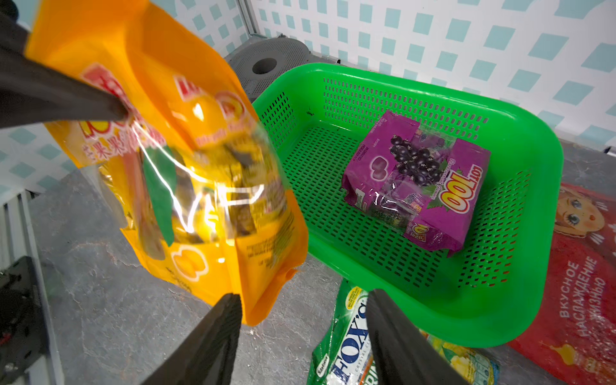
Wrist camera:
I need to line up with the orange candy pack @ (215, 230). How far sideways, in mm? left by 47mm
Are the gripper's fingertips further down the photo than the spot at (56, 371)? no
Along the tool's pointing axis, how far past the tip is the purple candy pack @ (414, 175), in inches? 7.6in
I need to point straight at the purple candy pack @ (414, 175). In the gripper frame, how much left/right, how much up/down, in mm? right by 140mm, down by 23mm
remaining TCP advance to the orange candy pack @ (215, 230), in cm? 2.9cm
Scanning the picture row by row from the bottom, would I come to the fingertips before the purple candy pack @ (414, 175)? yes
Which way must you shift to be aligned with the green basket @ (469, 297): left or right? right
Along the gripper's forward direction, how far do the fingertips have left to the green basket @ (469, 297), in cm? 9.0cm
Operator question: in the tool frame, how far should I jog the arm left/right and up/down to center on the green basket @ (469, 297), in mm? right by 169mm, down by 105mm
